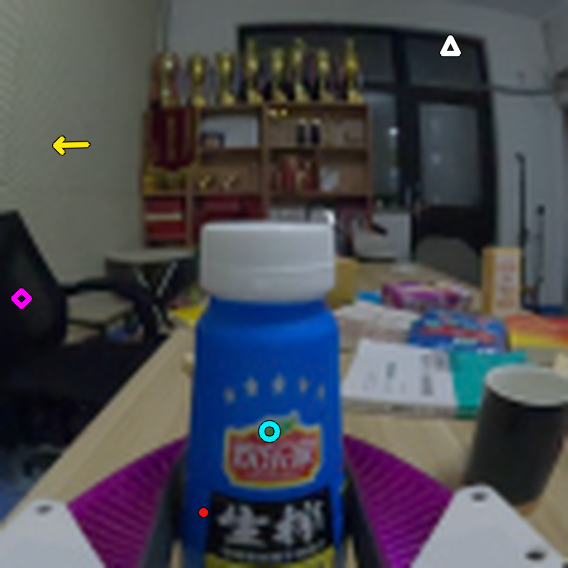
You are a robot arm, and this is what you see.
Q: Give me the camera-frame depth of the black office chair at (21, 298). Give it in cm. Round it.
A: 126
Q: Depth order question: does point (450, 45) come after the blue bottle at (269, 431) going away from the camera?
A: yes
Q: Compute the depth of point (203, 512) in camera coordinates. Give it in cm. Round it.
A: 10
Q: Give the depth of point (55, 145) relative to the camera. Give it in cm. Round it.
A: 191
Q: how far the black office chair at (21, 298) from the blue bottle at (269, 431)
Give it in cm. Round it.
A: 148
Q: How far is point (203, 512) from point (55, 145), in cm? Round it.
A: 231
